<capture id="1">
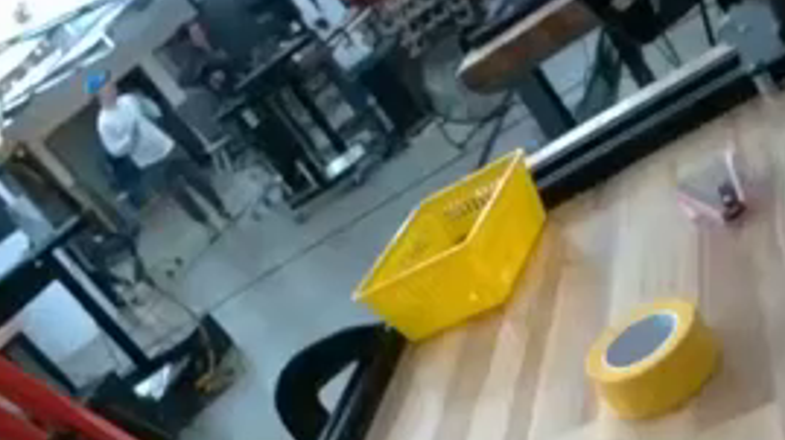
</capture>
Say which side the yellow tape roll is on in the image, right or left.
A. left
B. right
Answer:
B
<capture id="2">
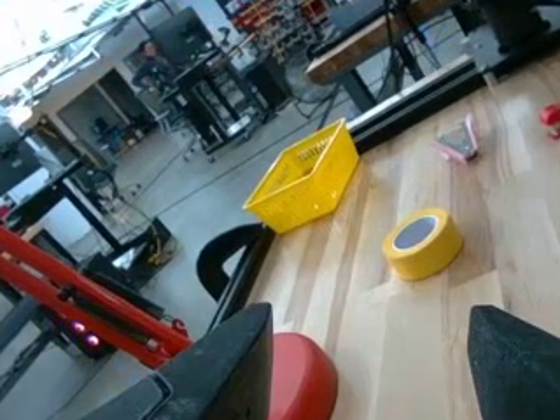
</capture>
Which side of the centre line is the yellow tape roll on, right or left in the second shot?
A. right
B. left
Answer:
A
